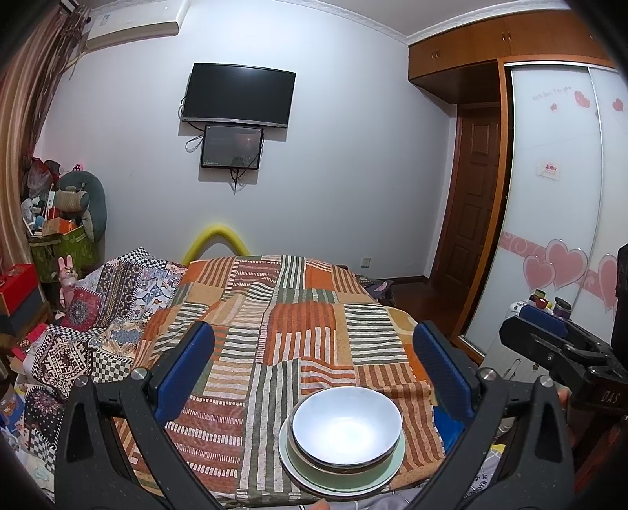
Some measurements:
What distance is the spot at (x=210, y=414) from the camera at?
12.4in
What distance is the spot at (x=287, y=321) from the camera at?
23.4in
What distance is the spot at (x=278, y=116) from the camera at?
56.2in
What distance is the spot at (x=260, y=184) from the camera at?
63.2in
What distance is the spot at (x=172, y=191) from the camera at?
54.9in
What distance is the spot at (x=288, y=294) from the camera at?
31.5in
